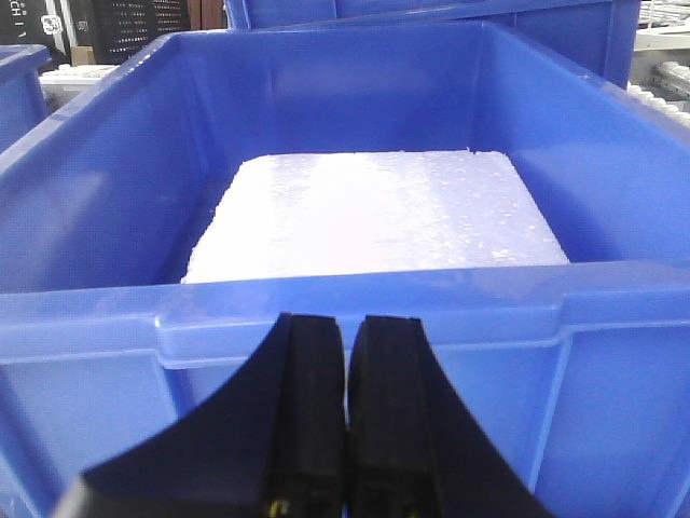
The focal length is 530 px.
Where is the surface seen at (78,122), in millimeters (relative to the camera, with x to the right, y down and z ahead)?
(-160, -71, 337)

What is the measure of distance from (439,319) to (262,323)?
0.06 meters

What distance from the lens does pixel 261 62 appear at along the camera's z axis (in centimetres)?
57.2

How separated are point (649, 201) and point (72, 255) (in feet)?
1.05

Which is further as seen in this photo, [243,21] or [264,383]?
[243,21]

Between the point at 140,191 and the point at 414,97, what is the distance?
31.6cm

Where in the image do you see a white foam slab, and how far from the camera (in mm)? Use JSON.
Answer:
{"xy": [377, 210], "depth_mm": 409}

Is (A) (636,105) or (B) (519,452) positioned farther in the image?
(A) (636,105)

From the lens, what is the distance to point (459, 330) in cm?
16.7

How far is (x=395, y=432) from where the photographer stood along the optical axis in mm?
84

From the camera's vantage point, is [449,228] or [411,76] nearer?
[449,228]

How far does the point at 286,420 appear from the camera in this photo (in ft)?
0.27

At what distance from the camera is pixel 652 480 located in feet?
0.76

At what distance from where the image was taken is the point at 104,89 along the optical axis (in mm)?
381

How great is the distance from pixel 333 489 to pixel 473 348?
105 mm

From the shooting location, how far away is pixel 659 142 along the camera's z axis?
0.27 meters

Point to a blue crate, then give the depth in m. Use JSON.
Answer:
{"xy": [356, 313], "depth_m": 0.164}

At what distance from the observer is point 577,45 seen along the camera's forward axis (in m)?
0.60

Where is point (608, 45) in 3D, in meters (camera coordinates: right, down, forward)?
(0.311, -0.213, 0.604)
